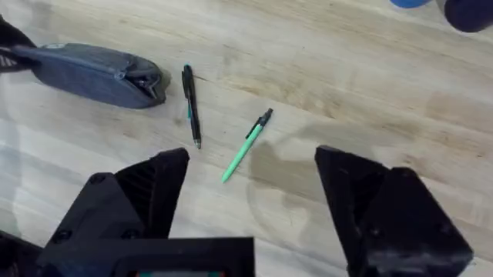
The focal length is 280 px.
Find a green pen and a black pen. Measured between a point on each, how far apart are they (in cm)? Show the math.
Green pen: at (257, 128), depth ~ 45.8 cm
Black pen: at (187, 74), depth ~ 47.4 cm
Difference in the image plane ~ 14.9 cm
Depth difference = 47.4 - 45.8 = 1.6 cm
Distance = sqrt(difference in the image plane**2 + depth difference**2) = sqrt(14.9**2 + 1.6**2) = 15.0 cm
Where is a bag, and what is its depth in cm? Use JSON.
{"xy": [106, 75], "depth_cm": 41.4}
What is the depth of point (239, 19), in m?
0.475
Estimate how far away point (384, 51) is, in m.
0.446
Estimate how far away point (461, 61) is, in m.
0.432
